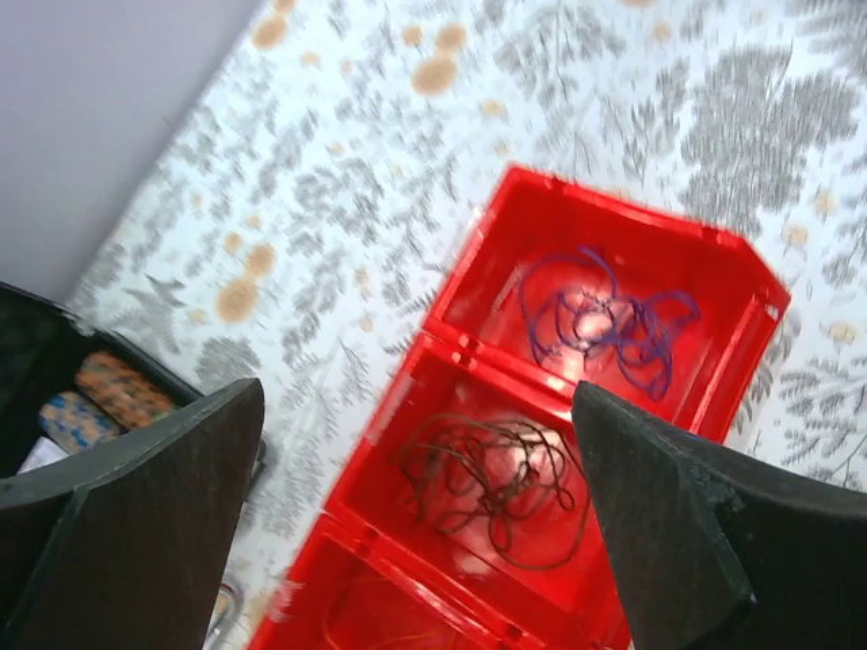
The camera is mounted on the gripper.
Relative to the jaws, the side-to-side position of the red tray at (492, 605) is 4 cm right.
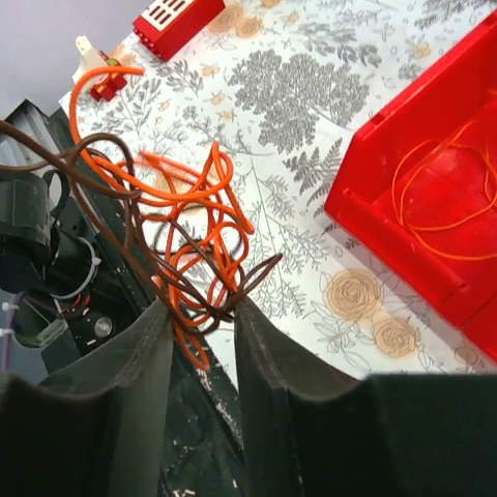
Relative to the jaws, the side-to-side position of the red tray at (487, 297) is 15 cm right.
